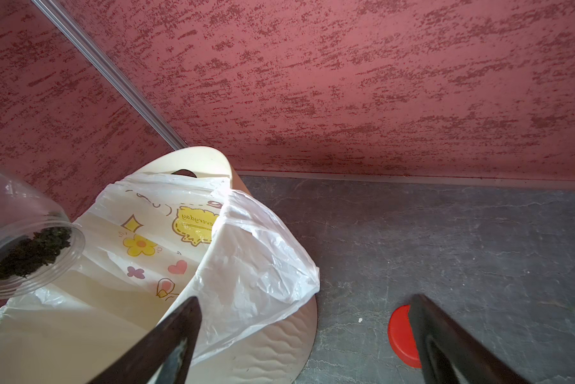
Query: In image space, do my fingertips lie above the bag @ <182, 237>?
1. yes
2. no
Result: 2
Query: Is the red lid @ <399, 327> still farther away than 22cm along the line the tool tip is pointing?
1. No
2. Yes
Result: 1
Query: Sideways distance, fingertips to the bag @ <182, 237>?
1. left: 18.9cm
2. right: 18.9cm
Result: 1
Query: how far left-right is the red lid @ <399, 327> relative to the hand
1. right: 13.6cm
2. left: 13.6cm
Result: 1
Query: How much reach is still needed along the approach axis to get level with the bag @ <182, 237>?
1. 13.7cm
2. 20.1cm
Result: 2
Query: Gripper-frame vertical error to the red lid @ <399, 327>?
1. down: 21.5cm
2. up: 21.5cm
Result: 1
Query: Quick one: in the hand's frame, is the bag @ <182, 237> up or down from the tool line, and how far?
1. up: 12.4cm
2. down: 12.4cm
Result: 2
